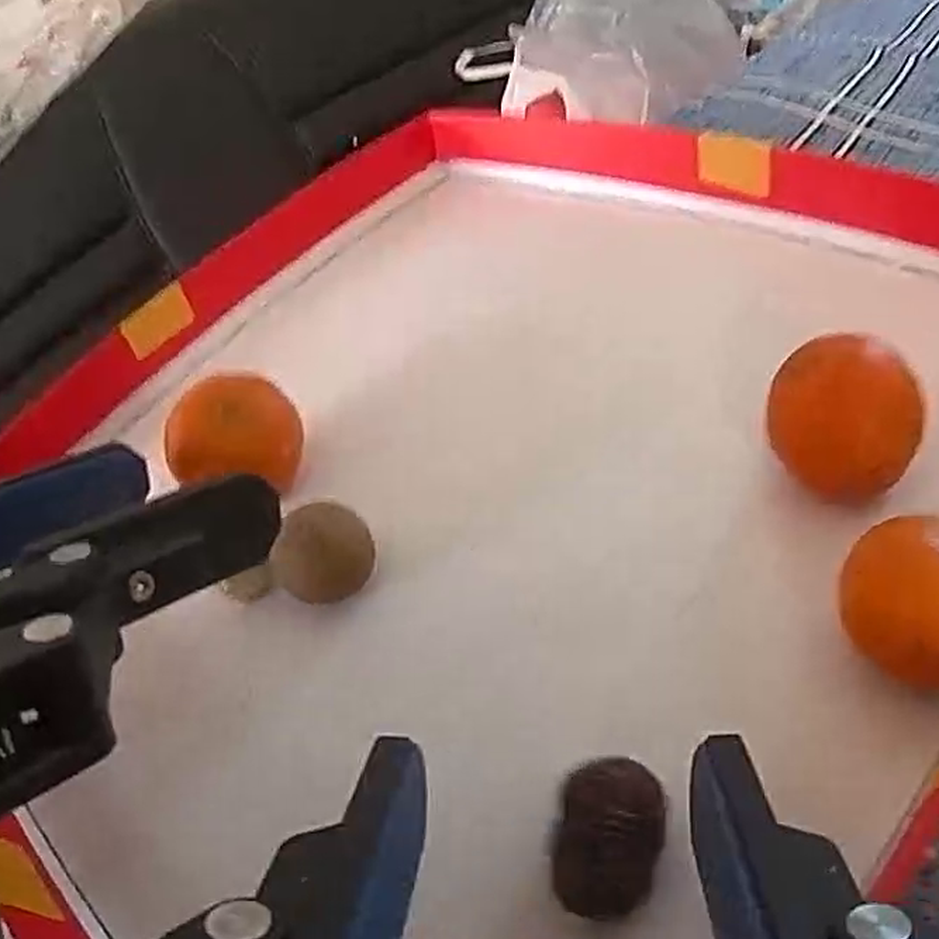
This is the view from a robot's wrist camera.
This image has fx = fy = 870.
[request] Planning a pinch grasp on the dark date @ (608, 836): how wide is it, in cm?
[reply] Around 1.8 cm, I'd say.
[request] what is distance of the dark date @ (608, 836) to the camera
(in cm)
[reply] Approximately 13.0 cm.
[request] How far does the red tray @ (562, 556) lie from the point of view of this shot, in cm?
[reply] Looks like 18.3 cm.
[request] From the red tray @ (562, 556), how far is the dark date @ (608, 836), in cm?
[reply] About 6.8 cm apart.
